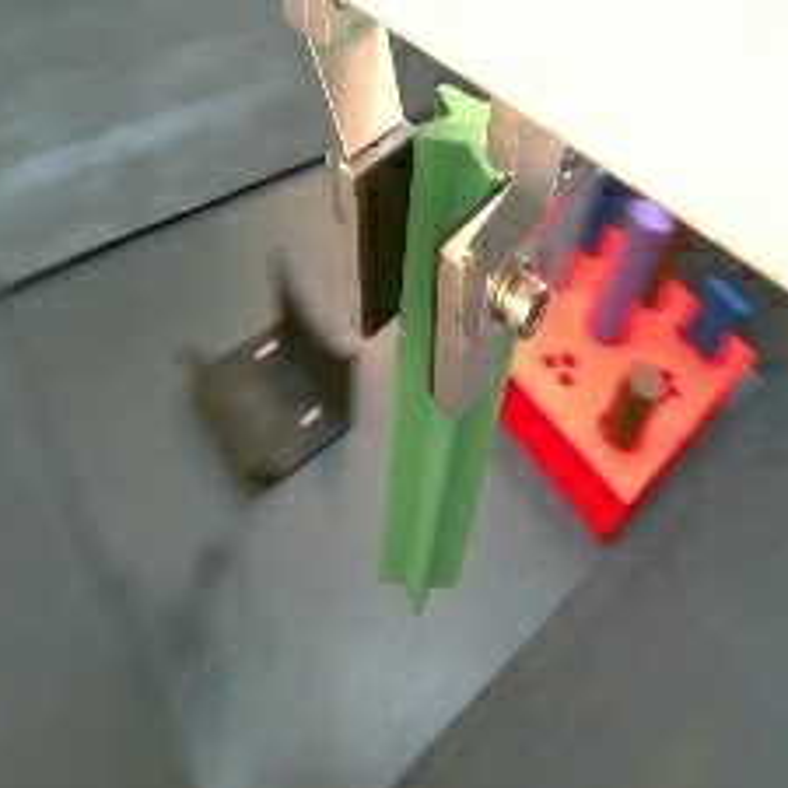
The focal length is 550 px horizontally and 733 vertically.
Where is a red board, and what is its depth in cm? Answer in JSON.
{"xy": [562, 390], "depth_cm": 49.1}
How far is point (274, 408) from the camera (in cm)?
50.0
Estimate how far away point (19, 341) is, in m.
0.511
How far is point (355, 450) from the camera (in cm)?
49.8
